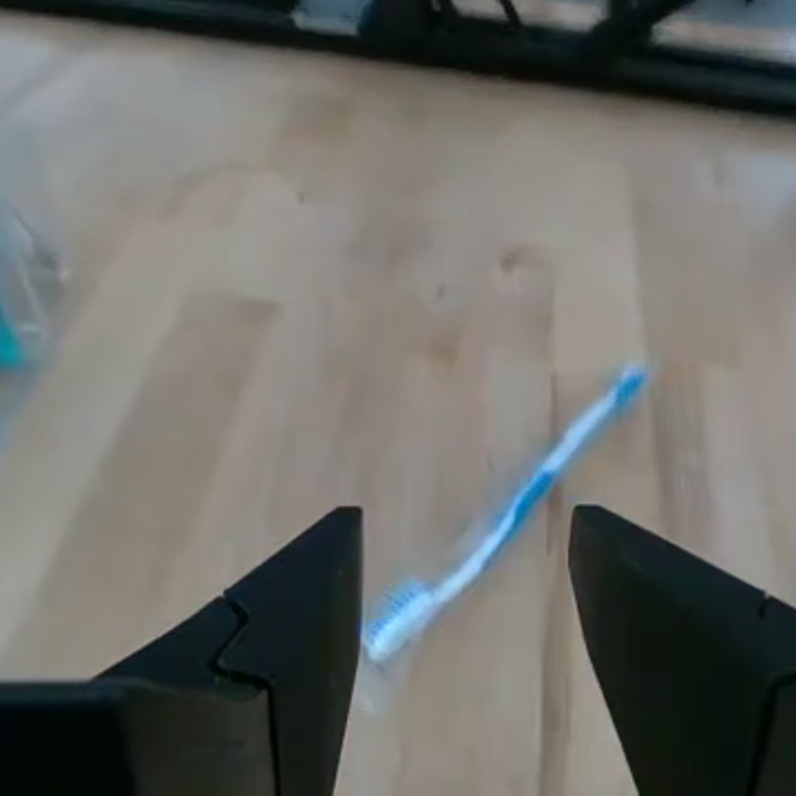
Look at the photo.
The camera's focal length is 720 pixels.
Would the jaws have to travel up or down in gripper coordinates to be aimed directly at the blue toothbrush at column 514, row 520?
down
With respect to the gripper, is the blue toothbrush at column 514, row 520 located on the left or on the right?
right
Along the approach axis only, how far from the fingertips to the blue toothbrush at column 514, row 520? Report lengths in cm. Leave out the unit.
15
